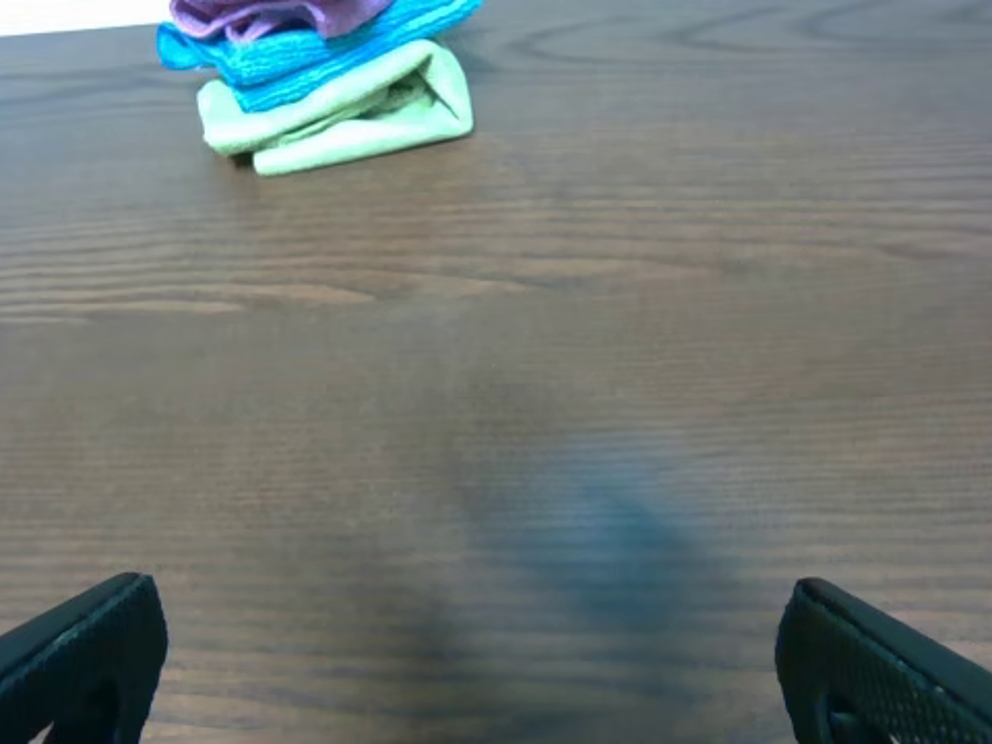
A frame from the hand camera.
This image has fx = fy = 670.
1. Would you say the green terry cloth seen at (391, 106) is less than 20cm from the gripper's fingertips?
no
